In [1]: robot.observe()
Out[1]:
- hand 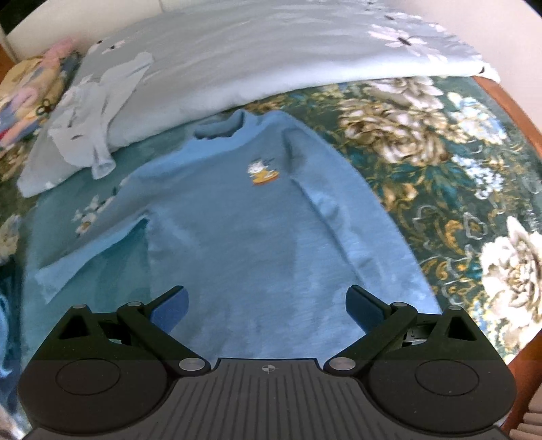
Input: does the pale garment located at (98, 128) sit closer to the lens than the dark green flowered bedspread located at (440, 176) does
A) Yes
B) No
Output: B)
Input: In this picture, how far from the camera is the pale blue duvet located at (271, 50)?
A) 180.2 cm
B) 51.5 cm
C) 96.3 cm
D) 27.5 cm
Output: B)
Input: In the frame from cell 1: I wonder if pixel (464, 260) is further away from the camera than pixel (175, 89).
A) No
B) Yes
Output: A)
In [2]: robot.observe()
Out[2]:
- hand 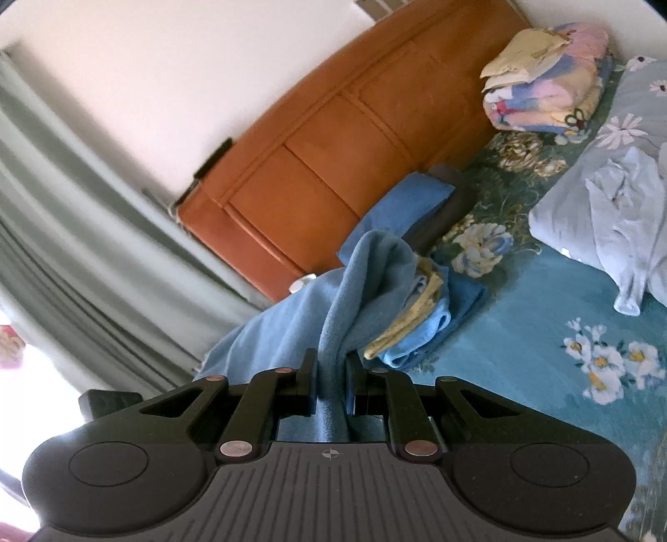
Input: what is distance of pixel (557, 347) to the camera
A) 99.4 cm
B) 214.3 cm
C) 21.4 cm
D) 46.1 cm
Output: D)
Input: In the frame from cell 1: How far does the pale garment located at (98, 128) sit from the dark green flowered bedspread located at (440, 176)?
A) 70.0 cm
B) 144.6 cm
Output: A)
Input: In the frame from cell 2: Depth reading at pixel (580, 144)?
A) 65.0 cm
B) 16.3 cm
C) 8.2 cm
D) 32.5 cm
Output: A)
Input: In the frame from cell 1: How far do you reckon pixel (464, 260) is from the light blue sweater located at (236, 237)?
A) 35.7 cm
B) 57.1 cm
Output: A)
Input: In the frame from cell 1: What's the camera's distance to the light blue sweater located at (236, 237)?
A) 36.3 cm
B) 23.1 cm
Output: A)
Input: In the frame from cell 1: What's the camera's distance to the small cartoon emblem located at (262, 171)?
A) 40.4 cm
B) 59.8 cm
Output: A)
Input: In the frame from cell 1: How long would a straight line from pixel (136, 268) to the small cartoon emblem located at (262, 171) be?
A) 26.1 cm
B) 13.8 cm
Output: A)
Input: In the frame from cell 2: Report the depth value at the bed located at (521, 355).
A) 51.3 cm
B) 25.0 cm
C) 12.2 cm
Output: A)
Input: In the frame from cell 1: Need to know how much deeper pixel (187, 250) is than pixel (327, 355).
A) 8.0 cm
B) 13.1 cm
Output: A)
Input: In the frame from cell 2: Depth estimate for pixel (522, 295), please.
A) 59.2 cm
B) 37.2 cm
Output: A)
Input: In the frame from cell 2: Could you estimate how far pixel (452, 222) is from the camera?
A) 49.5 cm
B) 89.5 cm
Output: B)
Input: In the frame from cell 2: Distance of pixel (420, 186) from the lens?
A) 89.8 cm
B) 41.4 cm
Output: A)
